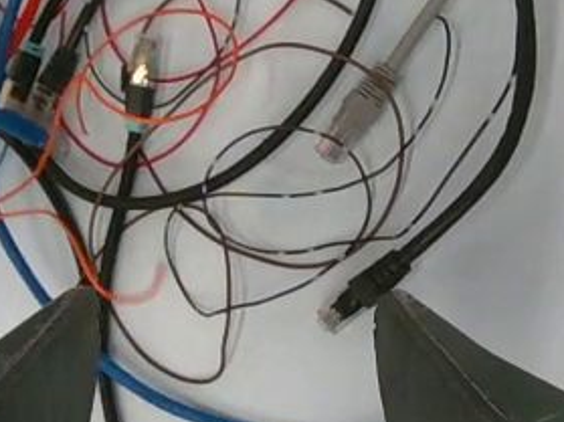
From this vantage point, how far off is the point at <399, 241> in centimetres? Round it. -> 31cm
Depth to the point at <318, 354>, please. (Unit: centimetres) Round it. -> 32cm
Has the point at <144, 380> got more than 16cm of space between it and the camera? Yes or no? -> yes
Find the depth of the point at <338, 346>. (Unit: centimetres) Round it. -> 32cm
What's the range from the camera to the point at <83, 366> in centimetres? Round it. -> 13cm
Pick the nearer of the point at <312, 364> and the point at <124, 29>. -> the point at <312, 364>
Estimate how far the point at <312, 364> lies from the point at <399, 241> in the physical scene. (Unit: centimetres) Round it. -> 6cm
